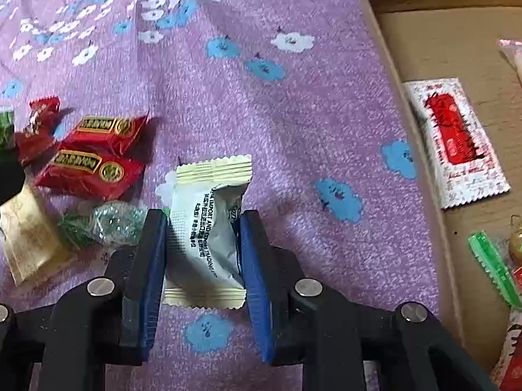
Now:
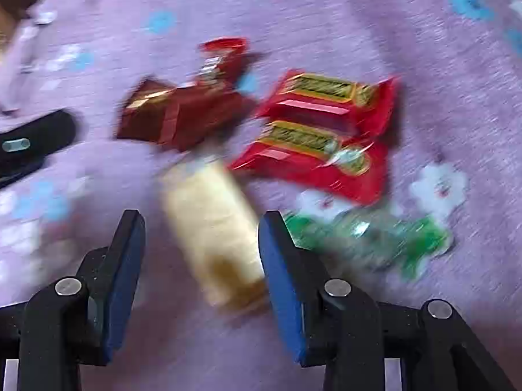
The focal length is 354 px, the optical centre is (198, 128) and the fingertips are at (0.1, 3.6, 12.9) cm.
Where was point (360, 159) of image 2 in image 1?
[116, 171]
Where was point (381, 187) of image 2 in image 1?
[134, 191]
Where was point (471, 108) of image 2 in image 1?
[215, 127]
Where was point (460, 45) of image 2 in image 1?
[210, 81]
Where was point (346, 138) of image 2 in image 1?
[106, 157]
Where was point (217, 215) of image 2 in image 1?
[24, 219]
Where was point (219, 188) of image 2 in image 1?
[27, 201]
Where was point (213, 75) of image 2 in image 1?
[32, 125]
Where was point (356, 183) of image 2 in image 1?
[111, 187]
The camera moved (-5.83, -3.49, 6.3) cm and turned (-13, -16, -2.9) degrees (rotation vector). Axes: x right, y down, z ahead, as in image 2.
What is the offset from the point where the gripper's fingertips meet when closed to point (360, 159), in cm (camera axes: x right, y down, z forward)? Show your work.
Same point in image 1: (116, 171)
Lens distortion: too large to triangulate
Depth by eye ≈ 13.6 cm
Right of the camera ≈ 6.7 cm
Down from the camera ≈ 1.3 cm
Offset = (right, down, depth) − fingertips = (6.7, 1.3, 13.6) − (0.1, 3.6, 12.9) = (6.6, -2.3, 0.7) cm
Between the fingers? no
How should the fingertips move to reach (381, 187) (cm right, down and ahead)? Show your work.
Same point in image 1: (134, 191)
Lens distortion: too large to triangulate
Depth by eye ≈ 13.1 cm
Right of the camera ≈ 7.6 cm
Down from the camera ≈ 2.5 cm
Offset = (right, down, depth) − fingertips = (7.6, 2.5, 13.1) − (0.1, 3.6, 12.9) = (7.5, -1.1, 0.2) cm
Between the fingers? no
